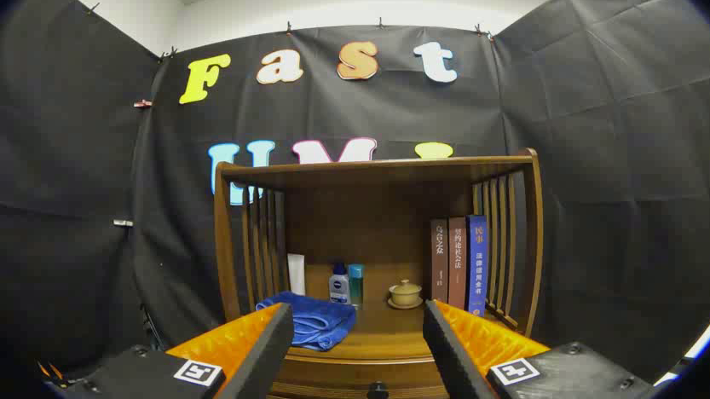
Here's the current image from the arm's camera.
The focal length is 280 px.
1. Depth-wise, which is further back, the small dark round knob at x=378, y=391 or the countertop at x=389, y=338?
the countertop
2. I'd like the distance from the camera to the blue folded cloth at x=312, y=318. In m, please. Round it.
0.49 meters
3. Need depth of the surface at x=305, y=227 from the camera. In m, please. Round it.
0.78 meters
4. If I'm looking through this camera, how far away is the surface at x=241, y=101? In m, please. Round it.
1.18 meters
5. depth from camera for the surface at x=352, y=301
In m, please. Round it.
0.68 meters
6. How far off is the surface at x=191, y=202 from whoever took this picture? In m, please. Round it.
1.12 meters
7. Depth-wise, the surface at x=490, y=221 or the surface at x=170, y=240: which comes first?
the surface at x=490, y=221
